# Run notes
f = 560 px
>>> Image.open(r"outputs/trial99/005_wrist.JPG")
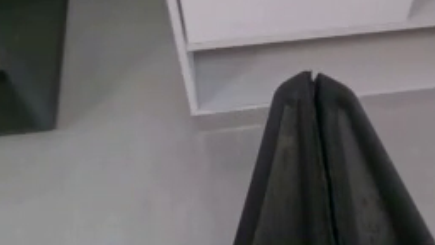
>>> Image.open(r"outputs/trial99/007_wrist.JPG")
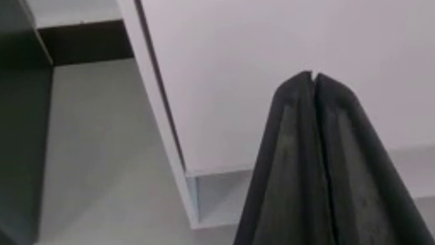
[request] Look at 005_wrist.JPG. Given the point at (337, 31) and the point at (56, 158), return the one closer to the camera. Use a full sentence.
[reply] Out of the point at (337, 31) and the point at (56, 158), closest to the camera is the point at (337, 31).
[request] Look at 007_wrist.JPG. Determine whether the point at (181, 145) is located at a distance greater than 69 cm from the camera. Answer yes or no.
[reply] no
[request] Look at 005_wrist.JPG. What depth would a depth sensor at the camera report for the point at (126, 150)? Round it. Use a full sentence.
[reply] The camera is separated from the point at (126, 150) by 69 cm.
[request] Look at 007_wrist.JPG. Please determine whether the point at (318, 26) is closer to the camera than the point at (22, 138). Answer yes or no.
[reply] yes
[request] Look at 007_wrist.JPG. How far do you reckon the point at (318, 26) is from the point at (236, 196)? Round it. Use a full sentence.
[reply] The direct distance between the point at (318, 26) and the point at (236, 196) works out to 30 cm.
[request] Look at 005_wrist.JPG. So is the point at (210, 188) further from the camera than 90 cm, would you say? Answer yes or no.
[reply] no
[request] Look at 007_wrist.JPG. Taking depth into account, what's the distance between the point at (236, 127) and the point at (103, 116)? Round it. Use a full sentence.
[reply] The segment joining the point at (236, 127) and the point at (103, 116) has a length of 30 cm.
